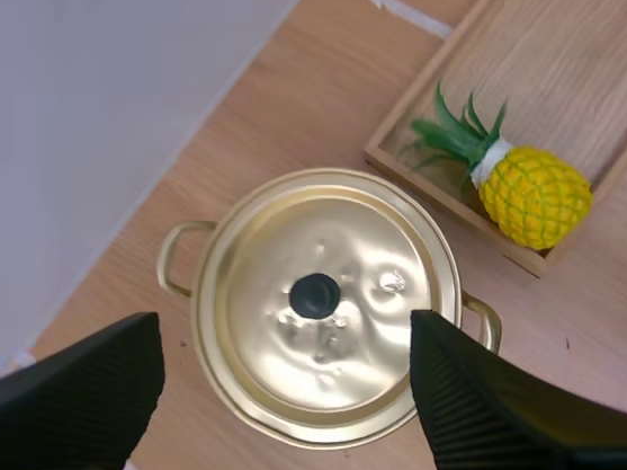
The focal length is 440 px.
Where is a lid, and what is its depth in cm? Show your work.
Location: (318, 268)
Endpoints: (259, 429), (385, 183)
Size in pixels = sqrt((385 - 259)^2 + (429 - 183)^2) = 276 px
Real size: about 16.9 cm
Depth = focal length * real size / size in pixels = 440 * 16.9 / 276 = 26.9 cm
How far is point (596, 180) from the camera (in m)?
0.312
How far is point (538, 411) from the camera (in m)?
0.061
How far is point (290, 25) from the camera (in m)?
0.406
